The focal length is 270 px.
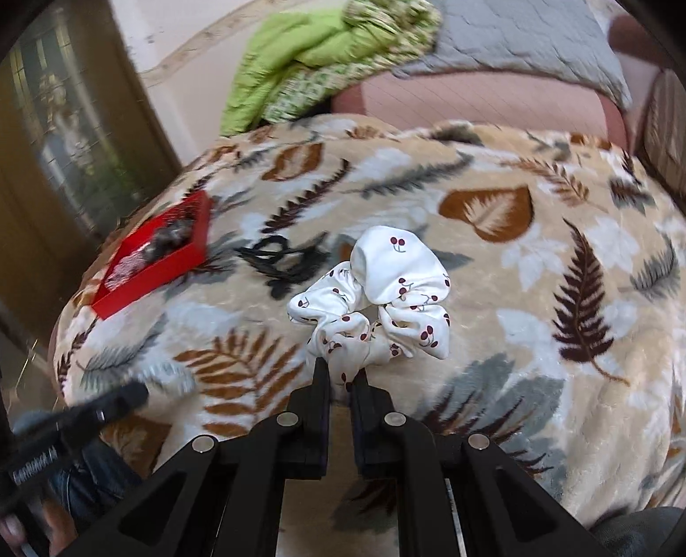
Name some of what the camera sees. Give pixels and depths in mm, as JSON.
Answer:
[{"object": "blanket", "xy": [539, 299], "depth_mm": 196}]

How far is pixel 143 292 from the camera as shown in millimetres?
334

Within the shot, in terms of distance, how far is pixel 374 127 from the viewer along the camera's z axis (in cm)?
52.7

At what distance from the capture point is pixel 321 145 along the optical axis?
1.597 ft

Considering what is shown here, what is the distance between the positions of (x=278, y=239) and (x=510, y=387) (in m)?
0.31

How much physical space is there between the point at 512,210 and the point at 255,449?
0.37 meters

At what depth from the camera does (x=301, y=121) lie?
0.61 m

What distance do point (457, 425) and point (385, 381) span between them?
2.24 inches

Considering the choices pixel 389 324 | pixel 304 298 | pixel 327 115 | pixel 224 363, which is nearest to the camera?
pixel 389 324

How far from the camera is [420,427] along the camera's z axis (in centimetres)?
7.2

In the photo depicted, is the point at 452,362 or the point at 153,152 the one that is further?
the point at 153,152

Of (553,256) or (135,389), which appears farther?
(553,256)

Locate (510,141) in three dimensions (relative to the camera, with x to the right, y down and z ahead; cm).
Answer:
(33.5, -27.7, 41.8)

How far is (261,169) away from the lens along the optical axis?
21.63 inches

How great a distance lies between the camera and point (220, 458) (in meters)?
0.06

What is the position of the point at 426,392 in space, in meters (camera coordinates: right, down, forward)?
(0.054, 0.072, 0.156)

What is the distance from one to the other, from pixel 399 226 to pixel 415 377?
0.20 m

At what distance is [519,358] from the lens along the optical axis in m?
0.16
